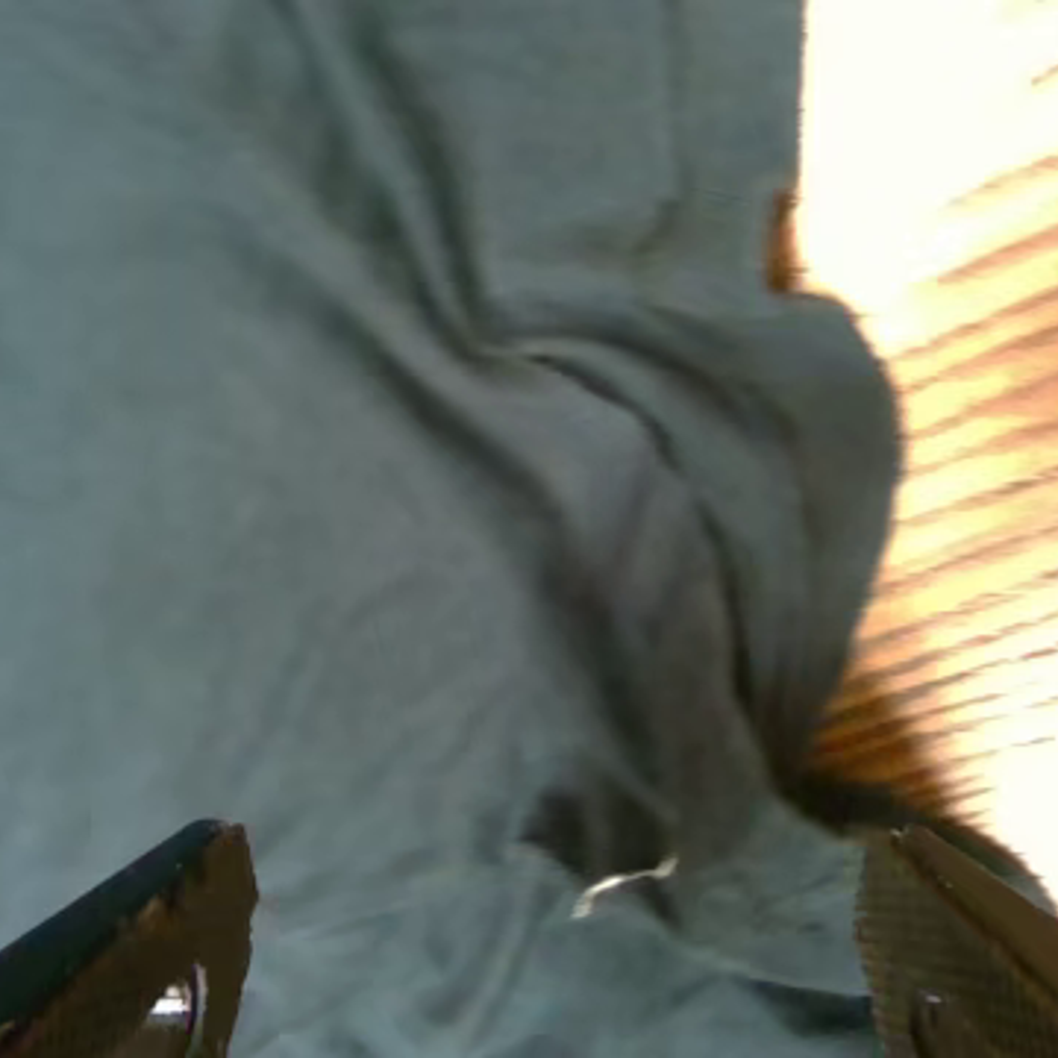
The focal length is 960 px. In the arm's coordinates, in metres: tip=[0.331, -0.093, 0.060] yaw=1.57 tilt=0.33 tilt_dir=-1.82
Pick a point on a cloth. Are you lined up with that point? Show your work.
Cloth: pixel (257, 459)
Spot straight below the gripper: (685, 605)
Offset right in the image: about -0.081 m
Offset up in the image: about 0.017 m
Image right, in the arm's axes = (cos(yaw), sin(yaw)) = (cos(1.57), sin(1.57)) = (0.001, 1.000)
Image up, in the arm's axes = (-sin(yaw), cos(yaw)) = (-1.000, 0.001)
Move = offset right * image right + offset up * image up = -0.081 * (0.001, 1.000) + 0.017 * (-1.000, 0.001) = (-0.017, -0.081) m
New position = tip + move = (0.331, -0.093) + (-0.017, -0.081) = (0.314, -0.174) m
Distance to move = sqrt((-0.017)^2 + (-0.081)^2) = 0.083 m
Lined up (within 0.02 m)? 0.083 >= 0.02, so no
